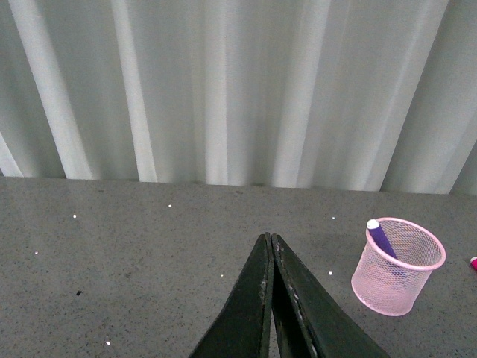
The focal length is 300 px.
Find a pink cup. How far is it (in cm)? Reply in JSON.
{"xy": [388, 283], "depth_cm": 35.9}
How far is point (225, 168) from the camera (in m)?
0.615
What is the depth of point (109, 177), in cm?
66.9
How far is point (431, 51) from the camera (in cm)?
53.5
